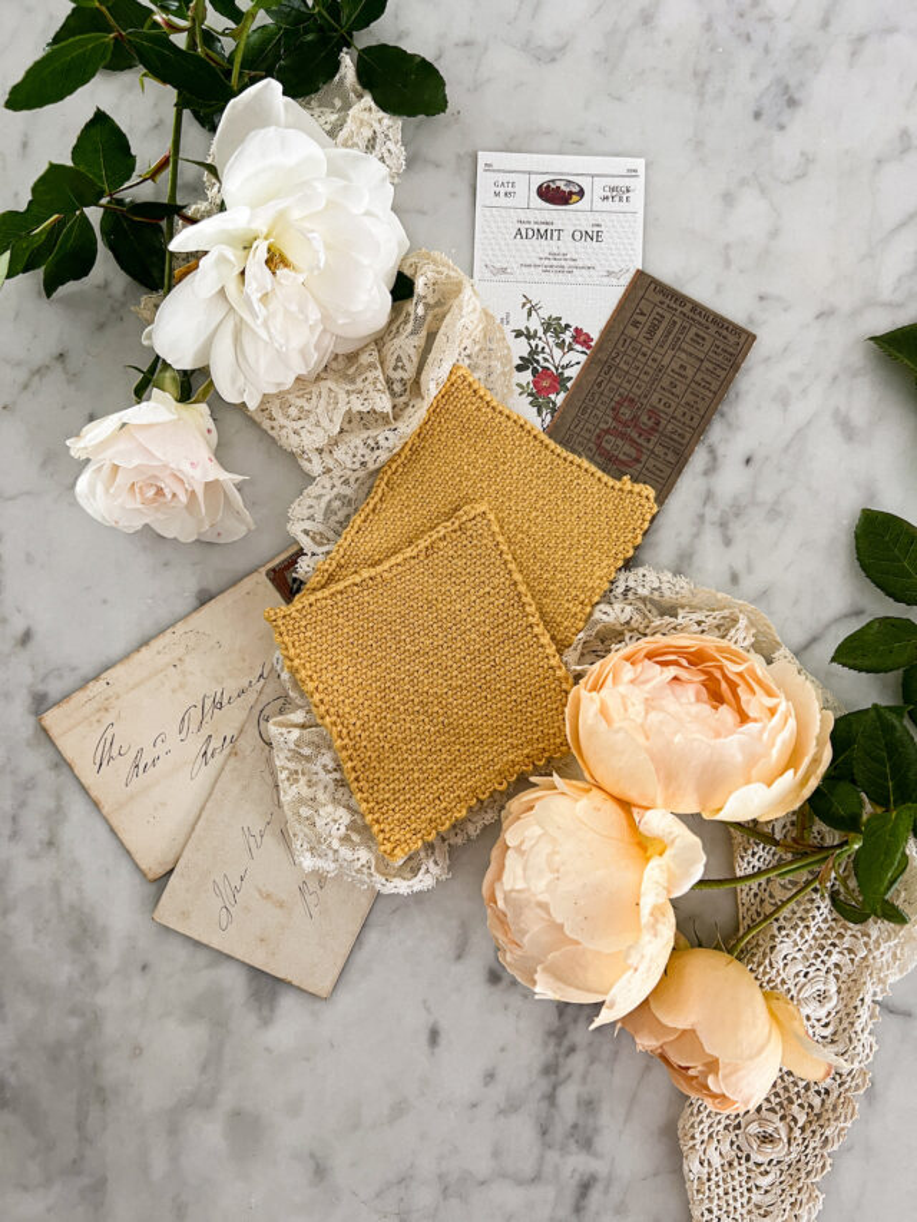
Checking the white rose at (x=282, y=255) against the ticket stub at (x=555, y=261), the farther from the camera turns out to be the ticket stub.
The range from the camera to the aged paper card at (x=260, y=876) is 53.0 cm.
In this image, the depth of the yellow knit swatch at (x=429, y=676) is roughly 51.3 cm.
